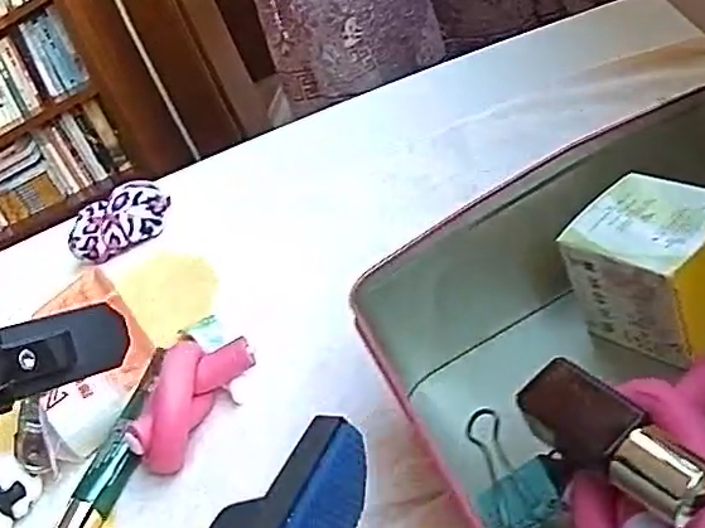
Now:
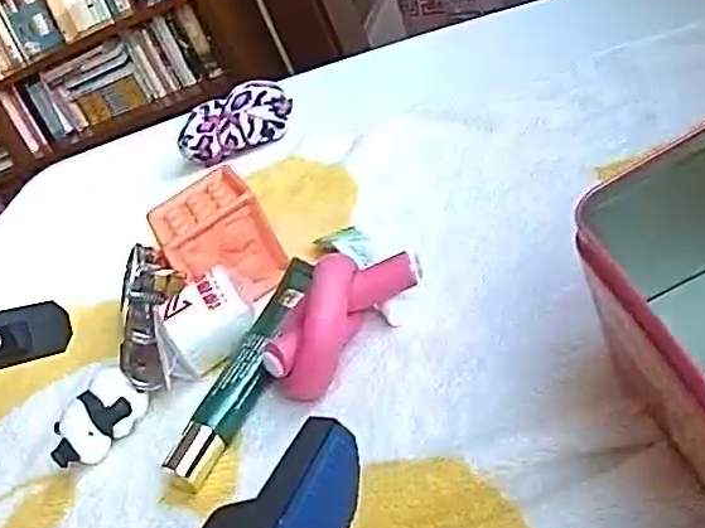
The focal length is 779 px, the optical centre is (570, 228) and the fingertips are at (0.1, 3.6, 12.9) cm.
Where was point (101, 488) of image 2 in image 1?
out of view
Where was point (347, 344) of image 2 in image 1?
[200, 423]
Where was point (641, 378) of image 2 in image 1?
[423, 436]
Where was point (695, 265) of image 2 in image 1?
[490, 327]
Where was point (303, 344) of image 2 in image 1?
[156, 425]
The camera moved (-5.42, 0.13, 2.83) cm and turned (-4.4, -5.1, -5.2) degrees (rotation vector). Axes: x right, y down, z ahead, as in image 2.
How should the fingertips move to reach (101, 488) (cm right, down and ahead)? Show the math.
Same point in image 1: out of view, so can't triangulate
Depth ≈ 28.1 cm
Right of the camera ≈ -20.5 cm
Down from the camera ≈ 11.3 cm
Offset = (right, down, depth) − fingertips = (-20.5, 11.3, 28.1) − (0.1, 3.6, 12.9) = (-20.6, 7.7, 15.2) cm
Would closing now pinch that exact spot? no
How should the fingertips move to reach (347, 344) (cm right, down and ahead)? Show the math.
Same point in image 1: (200, 423)
Lens distortion: too large to triangulate
Depth ≈ 31.9 cm
Right of the camera ≈ -9.5 cm
Down from the camera ≈ 4.9 cm
Offset = (right, down, depth) − fingertips = (-9.5, 4.9, 31.9) − (0.1, 3.6, 12.9) = (-9.6, 1.3, 19.0) cm
Would closing now pinch that exact spot? no
